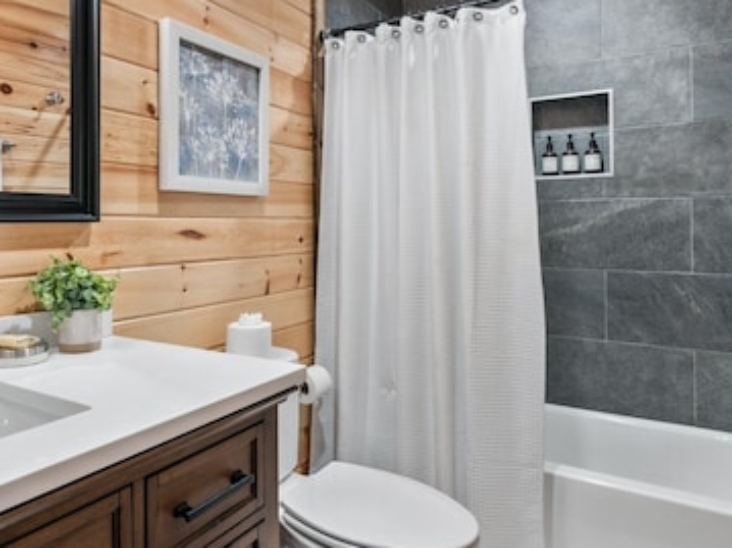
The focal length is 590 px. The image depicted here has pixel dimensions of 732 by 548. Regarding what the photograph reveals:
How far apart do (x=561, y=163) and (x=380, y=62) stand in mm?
1015

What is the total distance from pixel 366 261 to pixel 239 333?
647 millimetres

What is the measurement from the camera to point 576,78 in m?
2.64

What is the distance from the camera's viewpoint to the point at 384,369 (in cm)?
214

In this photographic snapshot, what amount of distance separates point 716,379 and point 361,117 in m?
1.69

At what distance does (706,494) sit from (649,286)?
0.79 meters

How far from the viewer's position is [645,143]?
254cm

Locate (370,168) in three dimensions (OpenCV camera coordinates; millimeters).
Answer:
(5, -385, 2132)

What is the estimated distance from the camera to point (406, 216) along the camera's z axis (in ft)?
6.83

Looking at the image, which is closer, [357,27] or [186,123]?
[186,123]

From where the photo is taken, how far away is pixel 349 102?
2146 millimetres

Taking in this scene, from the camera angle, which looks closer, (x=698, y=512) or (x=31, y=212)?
(x=31, y=212)

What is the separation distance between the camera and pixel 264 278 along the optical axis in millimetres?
1960

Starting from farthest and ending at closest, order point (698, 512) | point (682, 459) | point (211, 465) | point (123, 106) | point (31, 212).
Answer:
point (682, 459)
point (698, 512)
point (123, 106)
point (31, 212)
point (211, 465)

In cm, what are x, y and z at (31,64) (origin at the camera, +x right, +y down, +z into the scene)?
(-70, -44, 114)

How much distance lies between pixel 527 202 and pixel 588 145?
2.85ft

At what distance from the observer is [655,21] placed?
8.18 feet

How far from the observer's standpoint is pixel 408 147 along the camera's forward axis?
209cm

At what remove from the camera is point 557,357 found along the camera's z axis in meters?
2.74

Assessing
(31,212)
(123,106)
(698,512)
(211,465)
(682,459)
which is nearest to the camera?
(211,465)

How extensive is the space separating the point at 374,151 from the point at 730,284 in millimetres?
1451

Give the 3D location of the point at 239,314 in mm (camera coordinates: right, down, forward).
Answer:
(-407, 127, 1839)

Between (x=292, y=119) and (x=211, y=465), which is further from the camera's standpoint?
(x=292, y=119)
